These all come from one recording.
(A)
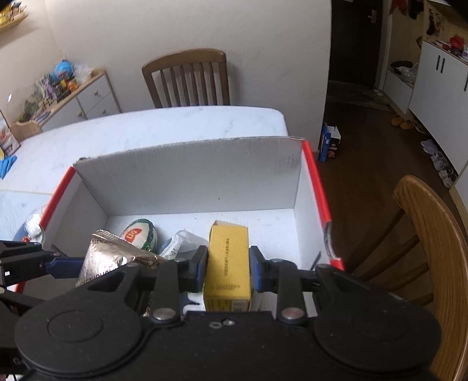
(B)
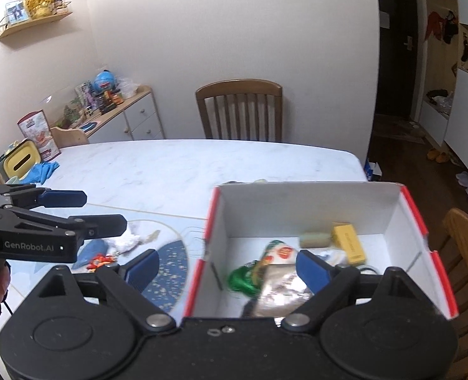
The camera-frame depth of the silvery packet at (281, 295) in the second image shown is 22 cm.
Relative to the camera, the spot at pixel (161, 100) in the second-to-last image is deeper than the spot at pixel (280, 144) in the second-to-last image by 91 cm.
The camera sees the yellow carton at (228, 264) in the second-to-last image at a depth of 13 cm.
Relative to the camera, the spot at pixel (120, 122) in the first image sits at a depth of 51 cm.
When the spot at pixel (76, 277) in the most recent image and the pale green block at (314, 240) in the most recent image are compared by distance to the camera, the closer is the spot at pixel (76, 277) in the most recent image.
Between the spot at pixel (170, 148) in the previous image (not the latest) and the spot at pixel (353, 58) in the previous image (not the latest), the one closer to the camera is the spot at pixel (170, 148) in the previous image (not the latest).
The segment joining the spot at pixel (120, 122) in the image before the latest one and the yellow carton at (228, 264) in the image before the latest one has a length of 54 cm.
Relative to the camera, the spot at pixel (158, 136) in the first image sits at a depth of 43 cm.
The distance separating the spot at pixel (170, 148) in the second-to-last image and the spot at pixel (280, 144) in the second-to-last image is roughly 11 cm.
